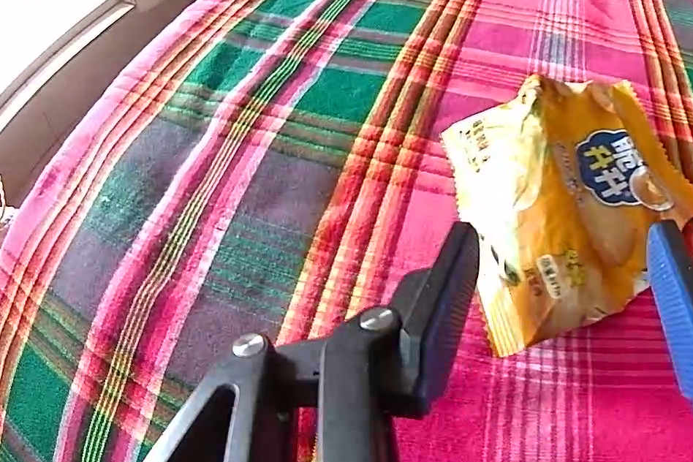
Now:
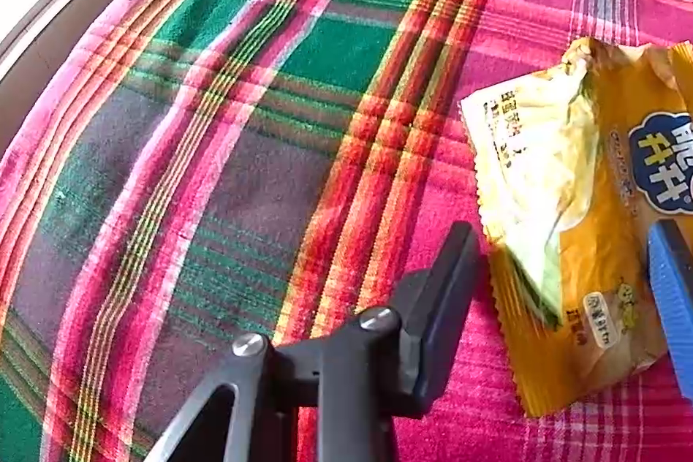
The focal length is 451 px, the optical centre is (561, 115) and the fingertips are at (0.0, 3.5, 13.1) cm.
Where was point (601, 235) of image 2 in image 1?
[549, 213]
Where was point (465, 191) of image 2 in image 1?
[444, 192]
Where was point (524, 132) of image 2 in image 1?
[489, 146]
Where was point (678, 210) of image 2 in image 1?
[621, 203]
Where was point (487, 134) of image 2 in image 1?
[462, 152]
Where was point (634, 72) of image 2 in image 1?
[578, 101]
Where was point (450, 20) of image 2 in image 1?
[430, 69]
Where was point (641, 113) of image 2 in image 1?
[586, 132]
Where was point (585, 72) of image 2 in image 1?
[535, 98]
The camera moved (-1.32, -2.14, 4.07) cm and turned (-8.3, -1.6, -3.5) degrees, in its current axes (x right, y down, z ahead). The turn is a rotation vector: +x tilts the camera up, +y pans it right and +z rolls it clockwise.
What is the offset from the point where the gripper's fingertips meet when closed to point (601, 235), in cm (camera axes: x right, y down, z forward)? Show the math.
Match in image 1: (549, 213)
Lens distortion: small
Corrected for the turn = (549, 213) rotated by (8.3, 1.6, 3.5) degrees = (558, 146)
Shift in y = 146 - 235 = -89 px
Pixels from centre = 146 - 115 = 31 px
Depth = (focal length · move down - pixels from centre · move ahead) / shift = (451 · (-2.14) - 31 · 4.07) / (-89) = (-965.14 - 126.17) / (-89) = -1091.31 / (-89) = 12.3 cm
Right of the camera = (x - centre x) · depth / focal length = (601 - 561) · 12.3 / 451 = 1.1 cm
Down from the camera = (y - centre y) · depth / focal length = (235 - 115) · 12.3 / 451 = 3.3 cm
From the fingertips = (right, down, depth) - fingertips = (1.1, 3.3, 12.3) - (0.0, 3.5, 13.1) = (1.1, -0.2, -0.8) cm
Between the fingers? yes
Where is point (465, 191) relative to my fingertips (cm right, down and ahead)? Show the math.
Match in image 1: (444, 192)
Lens distortion: small
Corrected for the turn = (444, 192) rotated by (8.3, 1.6, 3.5) degrees = (456, 119)
Shift in y = 119 - 191 = -72 px
Pixels from centre = 119 - 115 = 4 px
Depth = (focal length · move down - pixels from centre · move ahead) / shift = (451 · (-2.14) - 4 · 4.07) / (-72) = (-965.14 - 16.28) / (-72) = -981.42 / (-72) = 13.6 cm
Right of the camera ≈ -3.0 cm
Down from the camera ≈ 2.4 cm
From the fingertips = (right, down, depth) - fingertips = (-3.0, 2.4, 13.6) - (0.0, 3.5, 13.1) = (-3.0, -1.1, 0.5) cm
Between the fingers? maybe
